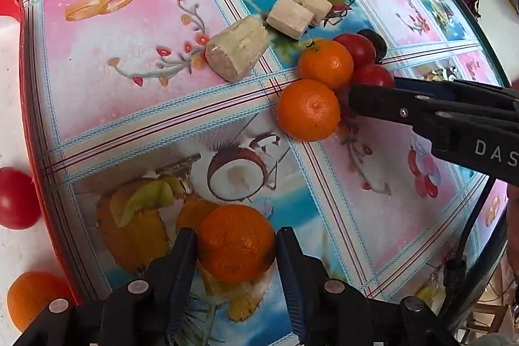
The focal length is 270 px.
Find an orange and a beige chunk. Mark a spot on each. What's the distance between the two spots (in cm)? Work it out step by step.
Orange: at (235, 238), depth ≈ 10.6 cm
Beige chunk: at (287, 17), depth ≈ 16.0 cm
Gap across the image ≈ 13.1 cm
Depth gap = 16.0 - 10.6 = 5.4 cm
Distance = √(gap across the image² + depth gap²) = √(13.1² + 5.4²) = 14.2 cm
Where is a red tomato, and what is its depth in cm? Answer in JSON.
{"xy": [10, 200], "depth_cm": 9.2}
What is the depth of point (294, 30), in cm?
16.5
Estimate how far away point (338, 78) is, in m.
0.15
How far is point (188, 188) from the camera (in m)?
0.14
